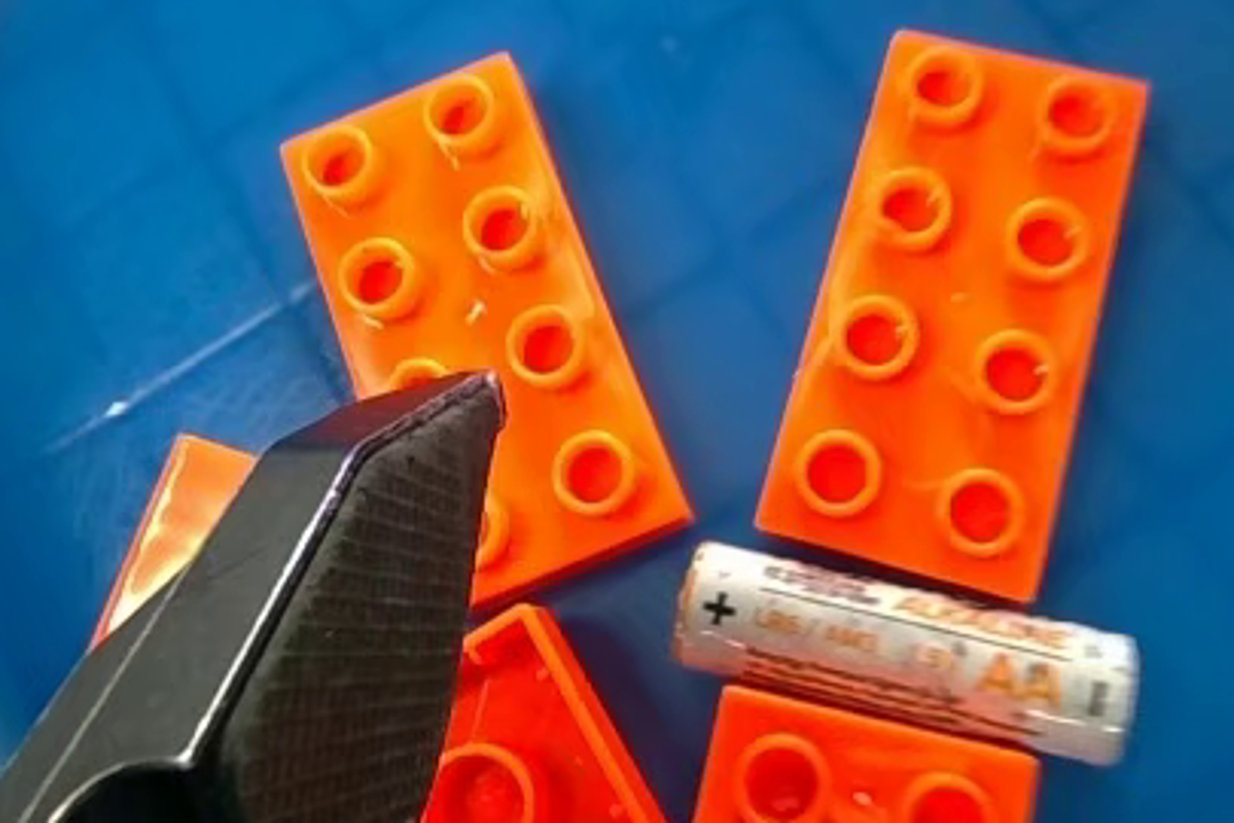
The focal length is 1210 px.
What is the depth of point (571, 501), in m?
0.13
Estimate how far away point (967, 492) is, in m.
0.13
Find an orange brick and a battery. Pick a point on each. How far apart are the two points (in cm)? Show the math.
Orange brick: pixel (943, 376), depth ≈ 13.6 cm
Battery: pixel (888, 650), depth ≈ 12.2 cm
Gap across the image ≈ 2.8 cm
Depth gap = 13.6 - 12.2 = 1.4 cm
Straight-line distance = √(gap across the image² + depth gap²) = √(2.8² + 1.4²) = 3.1 cm
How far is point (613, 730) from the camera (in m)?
0.12
